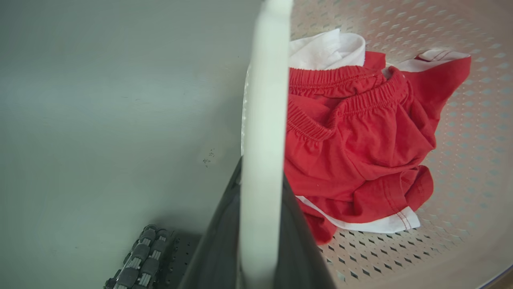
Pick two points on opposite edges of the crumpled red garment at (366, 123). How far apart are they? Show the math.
Real size ≈ 17.1 cm
Edges: (346, 229), (380, 52)
Size in pixels = √((380 − 346)² + (229 − 52)²) = 180 px
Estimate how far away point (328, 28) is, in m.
0.157
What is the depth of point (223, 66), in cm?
35.6
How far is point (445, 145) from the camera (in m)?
0.226
